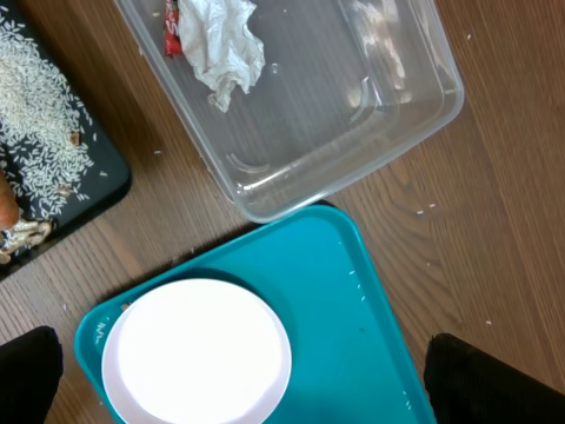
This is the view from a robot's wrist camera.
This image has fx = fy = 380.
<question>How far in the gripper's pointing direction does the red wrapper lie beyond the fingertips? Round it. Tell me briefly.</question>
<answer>Around 28cm to go.</answer>
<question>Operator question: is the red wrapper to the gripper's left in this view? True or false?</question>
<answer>True.</answer>
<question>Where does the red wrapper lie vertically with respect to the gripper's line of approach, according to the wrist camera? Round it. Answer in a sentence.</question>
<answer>You need 5cm up.</answer>
